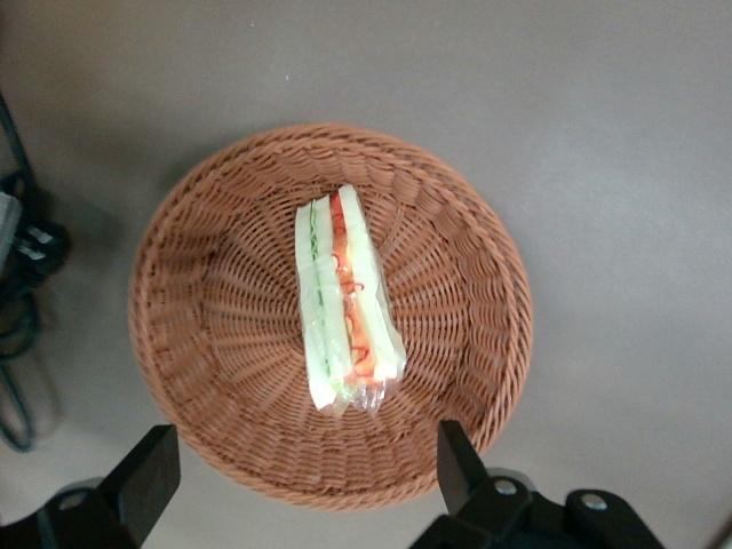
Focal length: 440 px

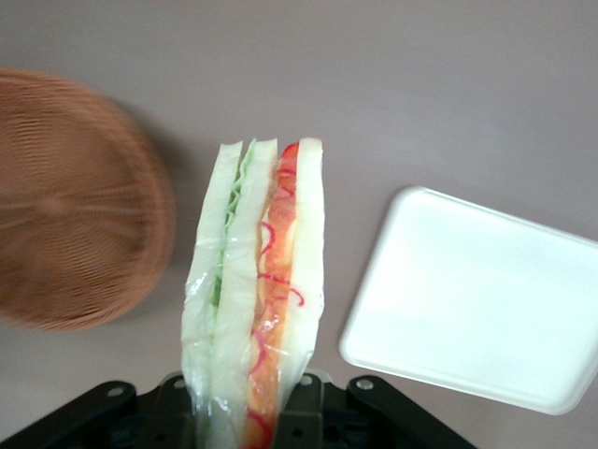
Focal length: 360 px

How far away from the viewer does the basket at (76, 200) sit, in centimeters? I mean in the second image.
43.5 centimetres
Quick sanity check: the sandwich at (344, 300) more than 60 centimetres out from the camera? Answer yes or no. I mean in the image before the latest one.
no
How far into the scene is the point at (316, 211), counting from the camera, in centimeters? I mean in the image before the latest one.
31.1 centimetres
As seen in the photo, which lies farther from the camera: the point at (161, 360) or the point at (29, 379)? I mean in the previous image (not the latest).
the point at (29, 379)
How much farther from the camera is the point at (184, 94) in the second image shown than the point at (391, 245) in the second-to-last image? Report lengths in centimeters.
8.6 centimetres
